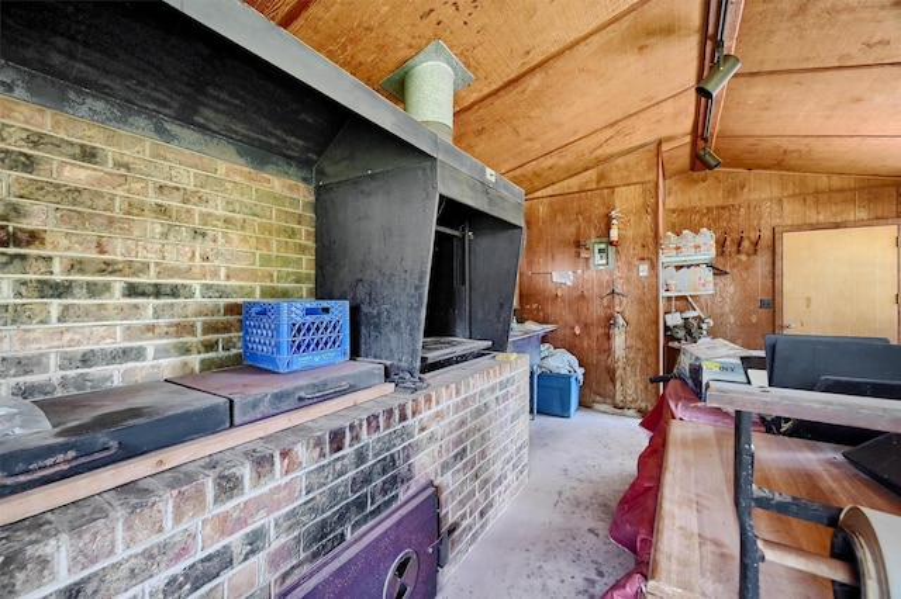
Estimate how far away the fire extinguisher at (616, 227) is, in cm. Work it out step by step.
Endpoints: (615, 208), (614, 246)
True size ~ 41.6 cm
Apparent size = sqrt((615 - 614)**2 + (246 - 208)**2) = 38 px
Focal length ~ 370 px
Distance from the camera = focal length * true size / apparent size = 370 * 41.6 / 38 = 405.1 cm
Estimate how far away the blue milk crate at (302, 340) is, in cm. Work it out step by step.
Endpoints: (242, 336), (350, 336)
True size ~ 39.0 cm
Apparent size = 350 - 242 = 108 px
Distance from the camera = focal length * true size / apparent size = 370 * 39.0 / 108 = 133.6 cm
